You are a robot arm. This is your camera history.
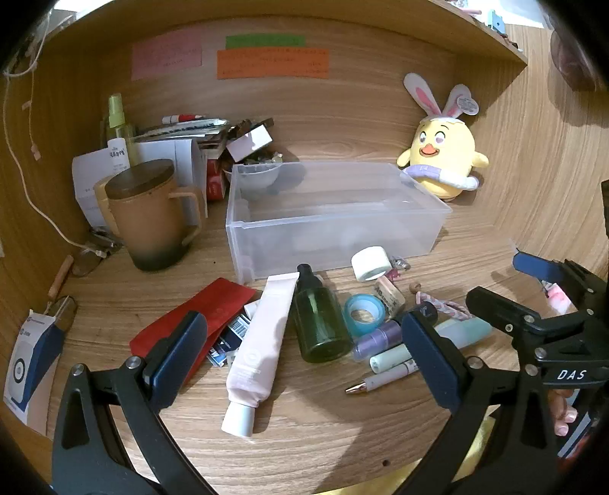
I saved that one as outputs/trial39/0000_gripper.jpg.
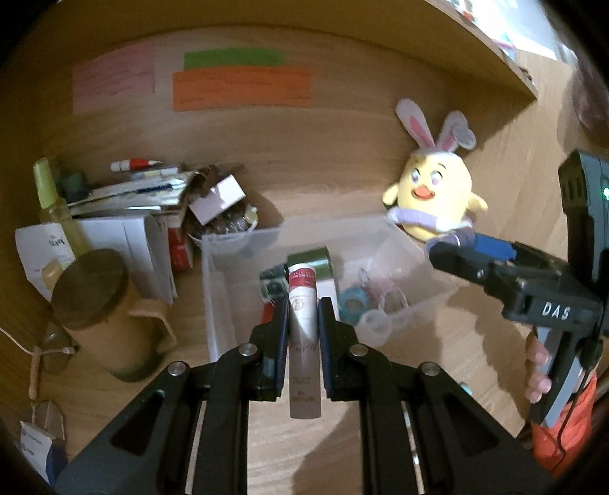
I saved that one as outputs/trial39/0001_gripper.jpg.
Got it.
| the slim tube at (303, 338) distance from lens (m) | 0.104 |
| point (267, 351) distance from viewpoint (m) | 0.078 |
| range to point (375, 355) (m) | 0.074 |
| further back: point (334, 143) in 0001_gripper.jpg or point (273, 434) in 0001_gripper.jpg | point (334, 143) in 0001_gripper.jpg |
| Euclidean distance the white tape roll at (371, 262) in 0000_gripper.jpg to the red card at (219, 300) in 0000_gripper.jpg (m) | 0.155 |
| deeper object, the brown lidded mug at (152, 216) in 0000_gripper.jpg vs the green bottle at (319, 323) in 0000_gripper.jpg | brown lidded mug |
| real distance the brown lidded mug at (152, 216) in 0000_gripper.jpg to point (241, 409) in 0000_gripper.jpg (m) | 0.201 |
